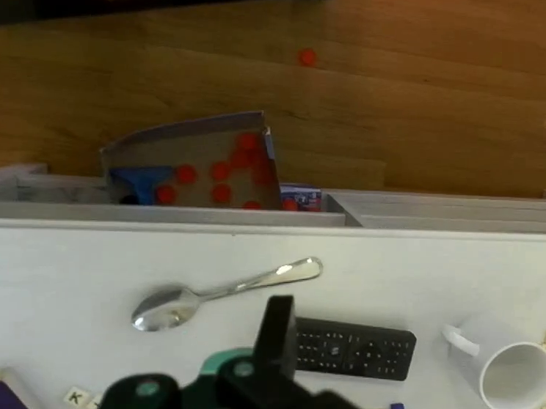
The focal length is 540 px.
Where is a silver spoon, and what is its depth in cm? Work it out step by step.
Position in the image: (227, 289)
Edges: (132, 320), (314, 256)
Size in pixels = √((314 - 132)² + (320 - 256)²) = 193 px
Physical size ≈ 18.8 cm
Depth = focal length · physical size / size in pixels = 540 · 18.8 / 193 = 52.6 cm
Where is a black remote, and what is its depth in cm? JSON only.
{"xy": [356, 348], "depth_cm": 57.4}
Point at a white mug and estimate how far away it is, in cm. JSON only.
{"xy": [517, 378], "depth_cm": 58.7}
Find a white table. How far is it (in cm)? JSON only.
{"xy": [455, 275], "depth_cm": 59.8}
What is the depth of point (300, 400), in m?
0.10
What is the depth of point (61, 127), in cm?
105.2
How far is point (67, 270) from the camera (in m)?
0.52
